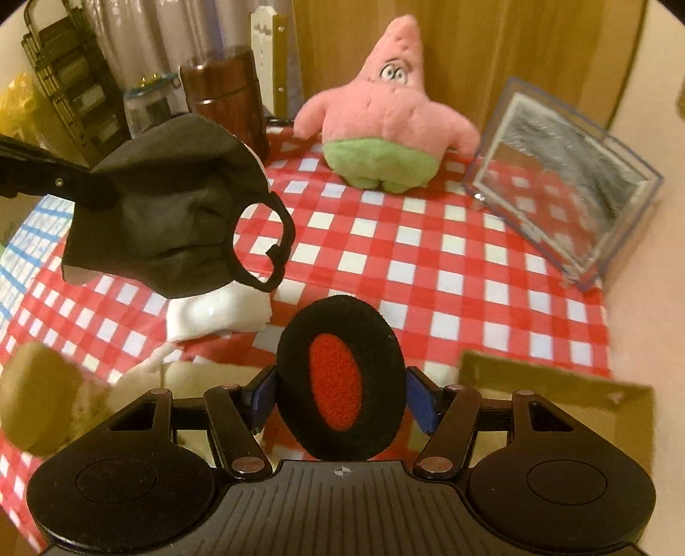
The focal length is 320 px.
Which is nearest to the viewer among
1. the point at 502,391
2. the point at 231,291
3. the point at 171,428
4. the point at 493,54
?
the point at 171,428

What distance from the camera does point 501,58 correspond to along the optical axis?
0.315 metres

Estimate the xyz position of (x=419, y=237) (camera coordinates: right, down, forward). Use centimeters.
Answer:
(9.2, -6.8, 36.6)

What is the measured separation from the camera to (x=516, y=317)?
0.986 ft

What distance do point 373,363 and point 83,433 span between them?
0.747 feet

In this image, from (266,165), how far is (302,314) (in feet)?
1.261

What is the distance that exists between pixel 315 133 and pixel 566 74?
1.264 ft

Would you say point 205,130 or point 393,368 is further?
point 205,130

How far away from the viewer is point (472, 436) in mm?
71

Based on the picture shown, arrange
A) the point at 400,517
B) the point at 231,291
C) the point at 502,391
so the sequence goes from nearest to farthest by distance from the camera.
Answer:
1. the point at 400,517
2. the point at 502,391
3. the point at 231,291

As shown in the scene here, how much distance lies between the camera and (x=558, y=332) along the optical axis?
0.938ft

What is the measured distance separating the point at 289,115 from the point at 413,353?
3.121ft

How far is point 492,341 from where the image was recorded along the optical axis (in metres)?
0.288

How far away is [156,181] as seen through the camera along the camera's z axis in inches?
6.24

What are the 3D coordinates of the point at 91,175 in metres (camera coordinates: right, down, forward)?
(-0.146, -0.070, 0.136)

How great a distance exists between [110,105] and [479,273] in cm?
245.8

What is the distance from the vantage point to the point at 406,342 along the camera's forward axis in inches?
11.57

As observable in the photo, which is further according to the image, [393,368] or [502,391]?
[502,391]

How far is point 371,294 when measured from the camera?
0.325 metres

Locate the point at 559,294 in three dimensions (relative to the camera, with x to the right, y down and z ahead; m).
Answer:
(0.255, -0.001, 0.312)

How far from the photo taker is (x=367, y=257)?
35.3 centimetres

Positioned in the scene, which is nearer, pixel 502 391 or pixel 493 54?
pixel 502 391

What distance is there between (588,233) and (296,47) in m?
0.494
